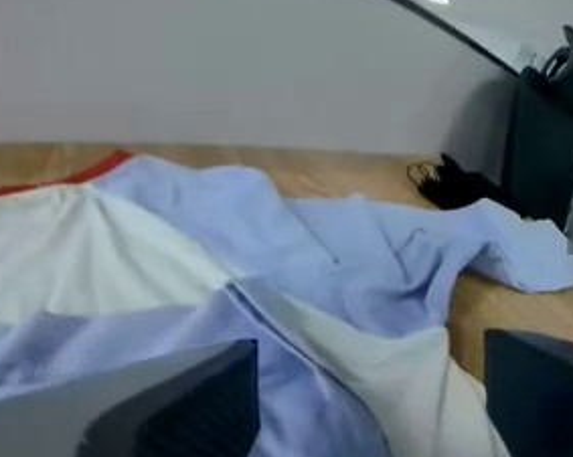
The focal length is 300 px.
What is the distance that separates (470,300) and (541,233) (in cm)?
21.6

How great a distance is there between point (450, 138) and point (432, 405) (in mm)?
579

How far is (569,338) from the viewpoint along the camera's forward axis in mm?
187

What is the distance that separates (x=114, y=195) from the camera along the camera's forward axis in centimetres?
23.2

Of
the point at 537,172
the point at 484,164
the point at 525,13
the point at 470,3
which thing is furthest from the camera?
the point at 470,3

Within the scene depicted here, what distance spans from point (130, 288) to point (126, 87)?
0.730ft

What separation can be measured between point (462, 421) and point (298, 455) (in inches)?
3.20

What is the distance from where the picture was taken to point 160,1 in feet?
0.817

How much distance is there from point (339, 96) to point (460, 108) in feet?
1.001

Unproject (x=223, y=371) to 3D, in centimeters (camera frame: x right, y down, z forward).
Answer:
(-1.6, 3.4, 7.3)

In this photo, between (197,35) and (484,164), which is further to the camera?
(484,164)

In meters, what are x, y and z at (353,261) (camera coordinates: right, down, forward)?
(0.046, 0.024, 0.214)

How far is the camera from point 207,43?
29.2 centimetres

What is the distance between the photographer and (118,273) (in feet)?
0.579

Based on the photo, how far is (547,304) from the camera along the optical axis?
0.225 m

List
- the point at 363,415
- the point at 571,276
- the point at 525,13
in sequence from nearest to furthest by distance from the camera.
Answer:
the point at 363,415, the point at 571,276, the point at 525,13

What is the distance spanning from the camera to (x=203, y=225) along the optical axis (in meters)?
0.229

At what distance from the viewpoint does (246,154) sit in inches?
14.54

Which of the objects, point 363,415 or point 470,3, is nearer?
point 363,415

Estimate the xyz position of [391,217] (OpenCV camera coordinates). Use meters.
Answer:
(0.105, -0.010, 0.297)

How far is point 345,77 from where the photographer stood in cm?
38.1

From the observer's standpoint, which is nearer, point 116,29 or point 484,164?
point 116,29

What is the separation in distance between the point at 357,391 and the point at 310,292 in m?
0.067
